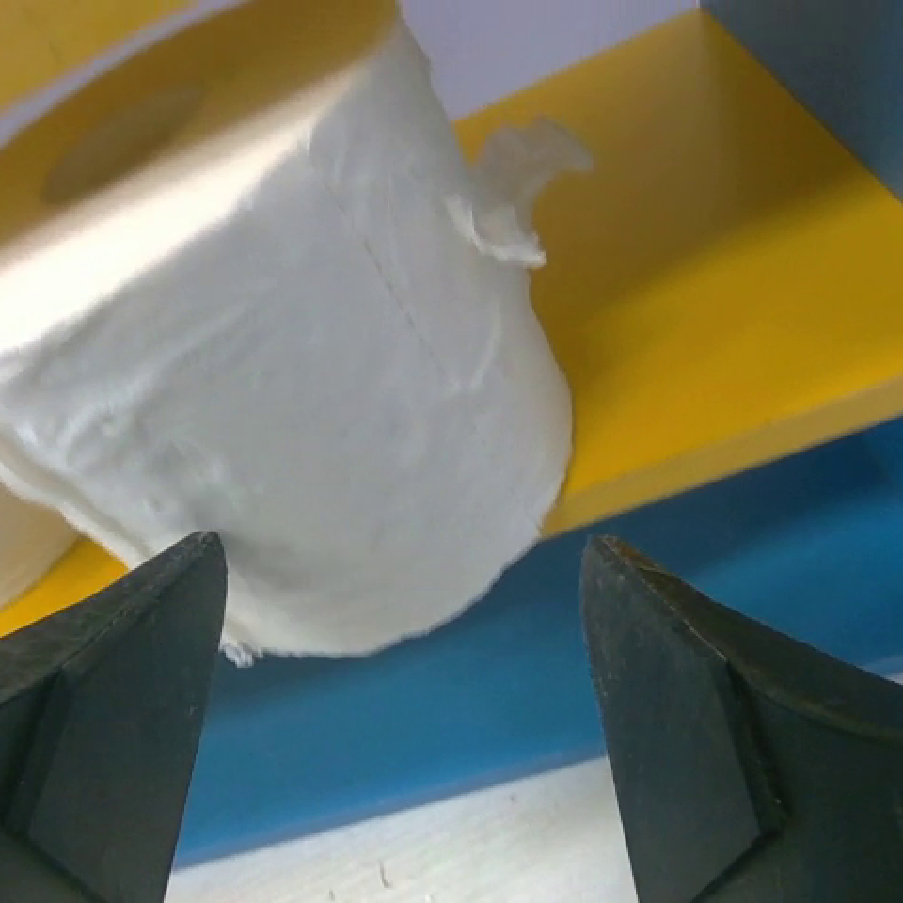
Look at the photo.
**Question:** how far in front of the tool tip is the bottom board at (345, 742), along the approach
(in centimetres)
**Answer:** Roughly 3.7 cm.

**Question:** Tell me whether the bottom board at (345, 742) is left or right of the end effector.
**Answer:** Left.

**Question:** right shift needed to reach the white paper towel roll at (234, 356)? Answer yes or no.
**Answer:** No.

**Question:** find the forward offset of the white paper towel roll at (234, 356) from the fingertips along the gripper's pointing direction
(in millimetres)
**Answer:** Roughly 7 mm.

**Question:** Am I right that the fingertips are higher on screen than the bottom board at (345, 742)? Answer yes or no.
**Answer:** Yes.

